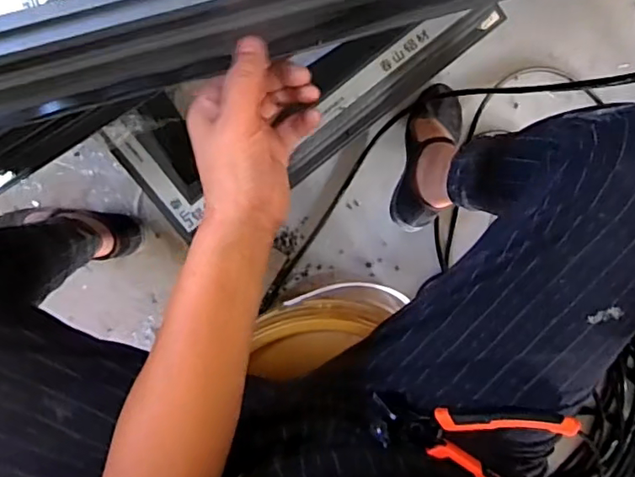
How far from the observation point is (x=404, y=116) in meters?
0.893

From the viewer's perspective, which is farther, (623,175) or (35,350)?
(35,350)

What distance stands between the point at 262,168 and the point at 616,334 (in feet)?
1.003

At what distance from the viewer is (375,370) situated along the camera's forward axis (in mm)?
498

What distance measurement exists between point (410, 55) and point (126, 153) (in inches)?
14.87

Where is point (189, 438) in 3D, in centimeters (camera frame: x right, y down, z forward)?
(-8.6, 13.6, 37.5)

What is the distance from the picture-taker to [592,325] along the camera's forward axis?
1.331 ft

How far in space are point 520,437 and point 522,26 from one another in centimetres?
70.6

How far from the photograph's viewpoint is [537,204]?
44.0cm

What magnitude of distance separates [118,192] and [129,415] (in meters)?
0.642

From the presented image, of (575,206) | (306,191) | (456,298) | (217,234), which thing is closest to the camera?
(217,234)

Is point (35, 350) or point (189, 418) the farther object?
point (35, 350)

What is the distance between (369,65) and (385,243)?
350mm

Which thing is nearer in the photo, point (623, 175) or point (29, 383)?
point (623, 175)

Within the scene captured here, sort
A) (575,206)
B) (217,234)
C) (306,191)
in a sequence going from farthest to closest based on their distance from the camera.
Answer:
(306,191)
(575,206)
(217,234)

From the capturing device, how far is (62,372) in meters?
0.488

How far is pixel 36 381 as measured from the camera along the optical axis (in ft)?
1.564

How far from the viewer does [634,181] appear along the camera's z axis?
0.382 metres

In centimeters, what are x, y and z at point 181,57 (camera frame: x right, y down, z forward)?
(-9.1, -12.2, 38.3)

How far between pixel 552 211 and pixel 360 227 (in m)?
0.527

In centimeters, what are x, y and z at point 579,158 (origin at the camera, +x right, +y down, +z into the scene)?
(21.5, -6.5, 42.7)

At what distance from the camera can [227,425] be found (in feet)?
1.320

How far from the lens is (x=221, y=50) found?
37.9cm
